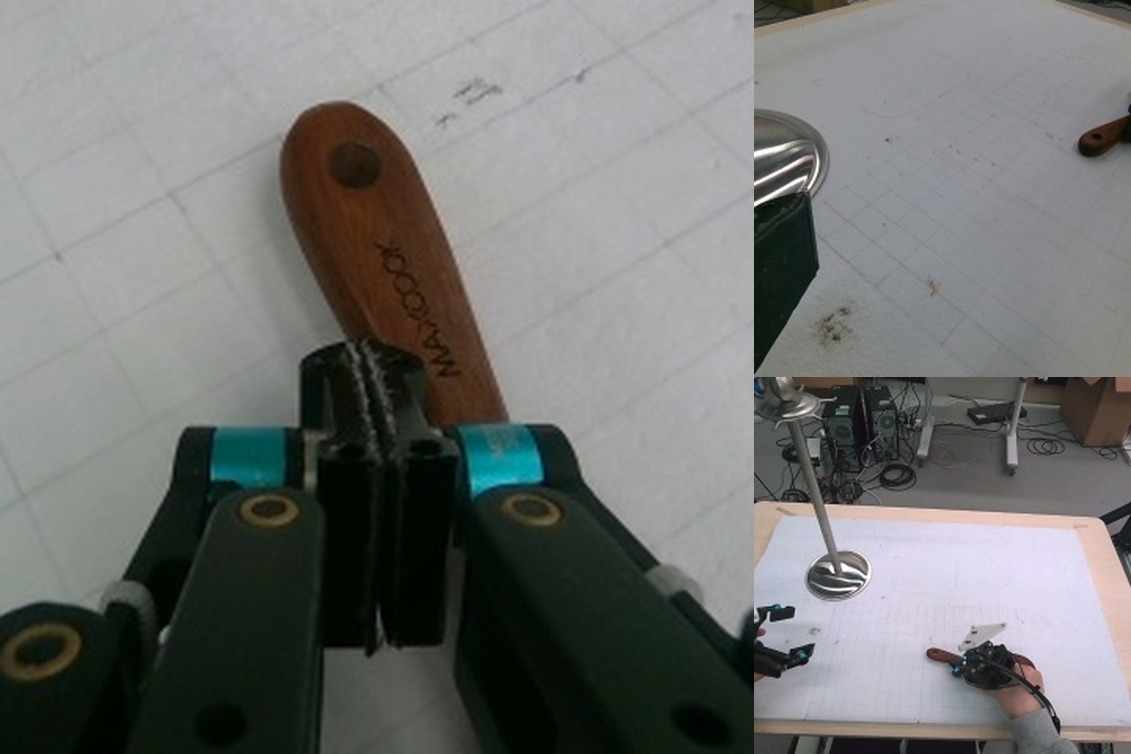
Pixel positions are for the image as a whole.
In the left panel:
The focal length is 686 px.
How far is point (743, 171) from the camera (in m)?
0.125
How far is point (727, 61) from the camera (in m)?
0.135
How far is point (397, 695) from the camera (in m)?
0.096
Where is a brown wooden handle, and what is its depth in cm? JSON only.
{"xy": [387, 236], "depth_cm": 9.6}
